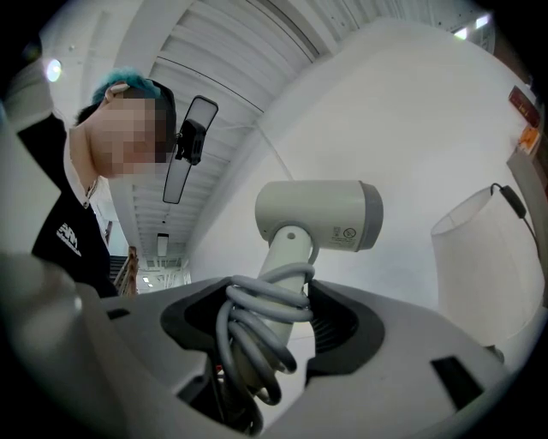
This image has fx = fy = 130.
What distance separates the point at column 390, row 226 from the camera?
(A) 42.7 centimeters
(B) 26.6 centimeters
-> (A)
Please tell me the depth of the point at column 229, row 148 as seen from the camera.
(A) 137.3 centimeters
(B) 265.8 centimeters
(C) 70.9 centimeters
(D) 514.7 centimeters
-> (A)
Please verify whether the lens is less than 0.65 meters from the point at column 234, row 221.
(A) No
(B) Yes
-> (A)
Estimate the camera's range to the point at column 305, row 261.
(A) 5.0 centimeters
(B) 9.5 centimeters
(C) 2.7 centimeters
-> (B)
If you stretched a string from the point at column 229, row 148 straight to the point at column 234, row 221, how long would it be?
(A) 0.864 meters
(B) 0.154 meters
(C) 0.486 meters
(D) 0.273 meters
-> (A)
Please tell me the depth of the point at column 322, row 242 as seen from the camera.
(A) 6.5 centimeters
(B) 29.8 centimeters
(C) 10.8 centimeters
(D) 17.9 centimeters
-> (C)
